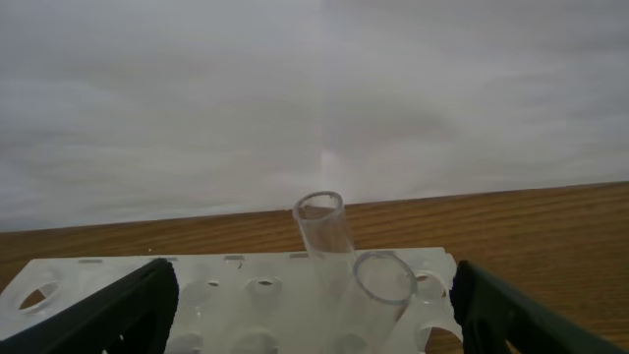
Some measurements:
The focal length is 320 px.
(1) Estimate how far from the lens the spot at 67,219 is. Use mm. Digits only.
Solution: 288
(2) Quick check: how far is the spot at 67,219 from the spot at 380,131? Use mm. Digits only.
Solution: 287
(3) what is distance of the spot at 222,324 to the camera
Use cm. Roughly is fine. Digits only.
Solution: 11
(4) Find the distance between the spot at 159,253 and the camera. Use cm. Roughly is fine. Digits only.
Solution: 26
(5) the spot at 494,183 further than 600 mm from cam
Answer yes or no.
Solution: no
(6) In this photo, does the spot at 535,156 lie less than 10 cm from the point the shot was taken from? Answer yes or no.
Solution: no
